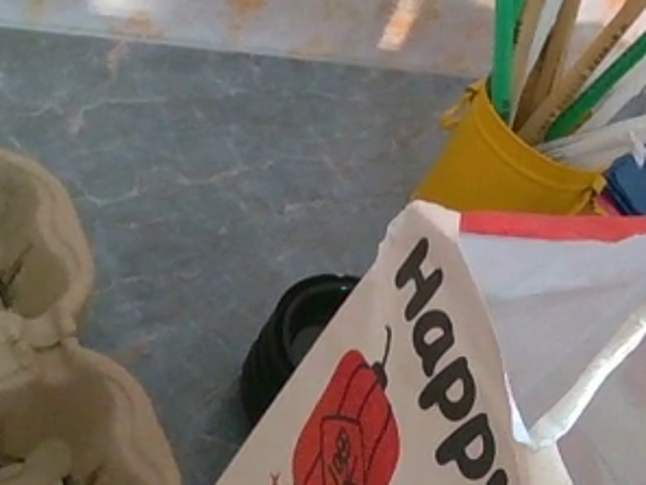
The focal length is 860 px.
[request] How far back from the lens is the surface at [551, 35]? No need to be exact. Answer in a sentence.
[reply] In camera coordinates, the surface at [551, 35] has a depth of 51 centimetres.
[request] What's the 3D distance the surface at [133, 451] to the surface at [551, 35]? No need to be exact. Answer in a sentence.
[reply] The segment joining the surface at [133, 451] and the surface at [551, 35] has a length of 34 centimetres.
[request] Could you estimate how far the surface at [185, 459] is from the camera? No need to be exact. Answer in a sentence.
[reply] The photo places the surface at [185, 459] at a depth of 42 centimetres.
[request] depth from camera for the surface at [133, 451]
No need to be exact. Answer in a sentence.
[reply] The z-distance from the camera to the surface at [133, 451] is 34 centimetres.
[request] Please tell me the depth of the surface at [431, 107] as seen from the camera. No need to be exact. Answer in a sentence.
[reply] The surface at [431, 107] has a depth from the camera of 70 centimetres.
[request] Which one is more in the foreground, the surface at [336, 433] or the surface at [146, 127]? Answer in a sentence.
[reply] When the surface at [336, 433] and the surface at [146, 127] are compared by distance to the camera, the closer is the surface at [336, 433].
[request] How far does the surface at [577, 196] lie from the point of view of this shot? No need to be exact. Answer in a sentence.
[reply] As far as I can tell, the surface at [577, 196] is 52 centimetres from the camera.
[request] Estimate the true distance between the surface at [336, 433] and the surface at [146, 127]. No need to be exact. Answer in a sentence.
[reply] Measured point to point, the surface at [336, 433] and the surface at [146, 127] are 37 centimetres apart.
